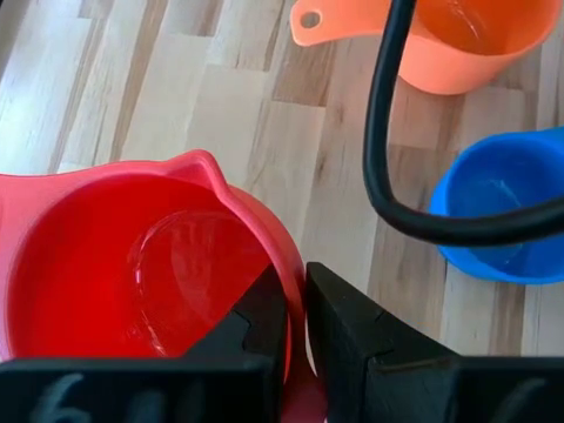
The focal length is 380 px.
Query: I need to know which is nearer the camera, the spot at pixel column 73, row 156 or the blue cup at column 497, row 179.
Result: blue cup at column 497, row 179
Query: Can you tell if the spot at pixel column 200, row 313 is more than 300 millimetres away from the camera?
Result: no
Query: By how much does the camera's distance to the spot at pixel column 196, row 62 exceed its distance to the spot at pixel column 529, row 166 (millimeters)? Just the number.
Result: 62
Query: Need depth of the spot at pixel column 176, row 270 from the camera. Answer in millimeters. Just the number.
Result: 125
